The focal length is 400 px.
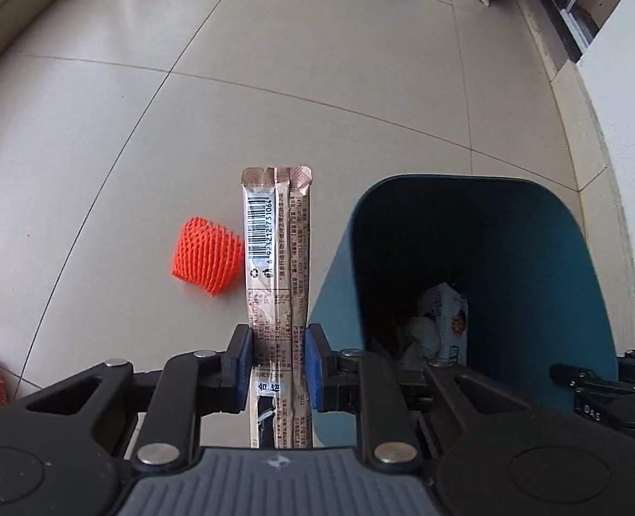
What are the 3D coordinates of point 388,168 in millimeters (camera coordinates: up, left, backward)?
(150, -121, -667)

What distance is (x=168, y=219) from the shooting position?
0.57 m

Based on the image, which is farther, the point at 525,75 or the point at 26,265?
the point at 525,75

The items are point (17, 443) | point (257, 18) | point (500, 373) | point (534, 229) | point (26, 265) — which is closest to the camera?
point (17, 443)

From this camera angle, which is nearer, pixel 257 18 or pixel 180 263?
pixel 180 263

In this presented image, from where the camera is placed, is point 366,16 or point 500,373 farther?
point 366,16

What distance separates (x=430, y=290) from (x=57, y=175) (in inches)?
23.78

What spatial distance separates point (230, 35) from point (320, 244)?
50.6 cm

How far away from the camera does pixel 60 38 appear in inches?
27.09

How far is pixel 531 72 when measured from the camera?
0.88m

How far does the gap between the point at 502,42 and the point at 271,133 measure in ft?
2.41

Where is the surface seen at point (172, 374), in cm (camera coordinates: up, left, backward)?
(-2.8, 3.4, -9.0)

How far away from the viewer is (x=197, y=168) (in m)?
0.61

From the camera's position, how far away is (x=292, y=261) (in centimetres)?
14.3

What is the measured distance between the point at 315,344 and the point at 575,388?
312 mm

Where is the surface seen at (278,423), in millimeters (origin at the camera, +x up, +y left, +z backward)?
(-63, 14, -145)

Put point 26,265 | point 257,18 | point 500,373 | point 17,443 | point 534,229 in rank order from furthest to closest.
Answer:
point 257,18
point 26,265
point 500,373
point 534,229
point 17,443

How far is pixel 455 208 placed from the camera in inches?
14.25

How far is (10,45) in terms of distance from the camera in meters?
0.67

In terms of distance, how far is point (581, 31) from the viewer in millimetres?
936

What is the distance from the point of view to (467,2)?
966 millimetres

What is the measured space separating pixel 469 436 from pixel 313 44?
2.795 ft

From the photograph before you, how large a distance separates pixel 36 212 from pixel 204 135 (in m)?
0.31
